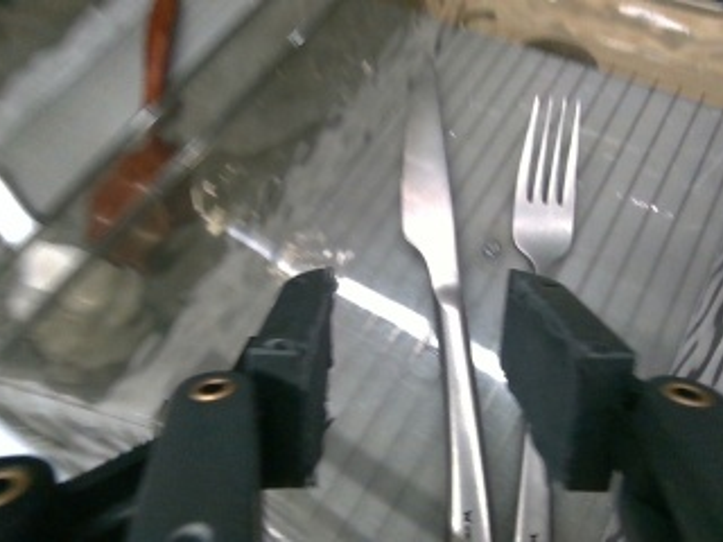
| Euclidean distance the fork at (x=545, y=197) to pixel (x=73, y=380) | 19.6 cm. |
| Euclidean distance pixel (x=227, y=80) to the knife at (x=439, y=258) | 10.1 cm. |
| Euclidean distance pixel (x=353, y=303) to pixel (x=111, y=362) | 9.2 cm. |
